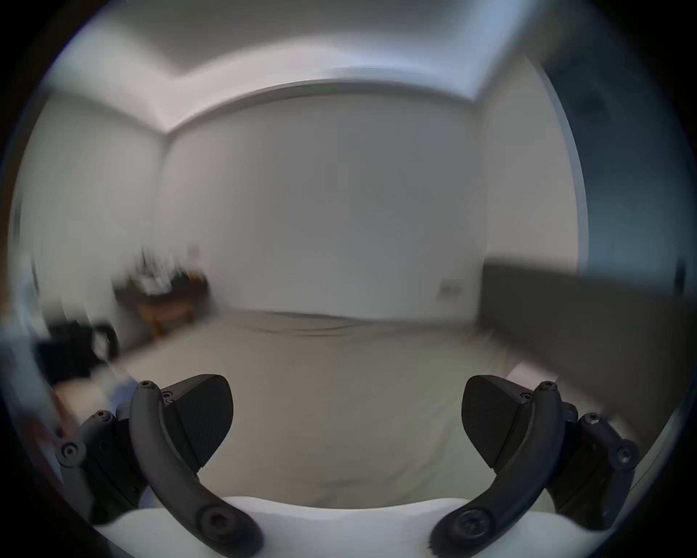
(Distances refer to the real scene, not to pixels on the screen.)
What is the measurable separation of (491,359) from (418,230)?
952mm

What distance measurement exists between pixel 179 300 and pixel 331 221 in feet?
4.688

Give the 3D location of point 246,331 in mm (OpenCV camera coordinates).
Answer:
(-743, 379, 1353)

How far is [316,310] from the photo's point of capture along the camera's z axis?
5.006 feet

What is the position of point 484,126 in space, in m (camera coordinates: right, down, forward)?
(0.951, -1.073, 0.969)

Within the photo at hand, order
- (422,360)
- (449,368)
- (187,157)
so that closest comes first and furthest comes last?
1. (449,368)
2. (422,360)
3. (187,157)

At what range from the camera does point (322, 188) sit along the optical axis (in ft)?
4.452

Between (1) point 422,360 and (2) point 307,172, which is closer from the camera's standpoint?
(1) point 422,360

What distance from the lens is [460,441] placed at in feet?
1.197

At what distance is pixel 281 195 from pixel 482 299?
1.703 meters

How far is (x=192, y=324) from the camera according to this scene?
1366mm

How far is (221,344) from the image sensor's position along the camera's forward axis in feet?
3.759

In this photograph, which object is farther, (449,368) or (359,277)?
(359,277)

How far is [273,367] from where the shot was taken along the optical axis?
869 mm

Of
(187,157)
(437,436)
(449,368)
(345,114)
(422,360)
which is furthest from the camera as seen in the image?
(187,157)

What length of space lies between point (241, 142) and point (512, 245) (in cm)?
216.1

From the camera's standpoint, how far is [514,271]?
3.188ft

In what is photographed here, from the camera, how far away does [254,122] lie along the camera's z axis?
1296mm

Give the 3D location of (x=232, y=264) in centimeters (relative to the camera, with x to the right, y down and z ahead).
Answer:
(-97.1, -12.4, 154.4)

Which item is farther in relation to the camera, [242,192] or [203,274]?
[203,274]

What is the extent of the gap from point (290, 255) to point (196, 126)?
1.707 metres

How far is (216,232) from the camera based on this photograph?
4.947ft

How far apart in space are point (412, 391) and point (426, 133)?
1600 mm
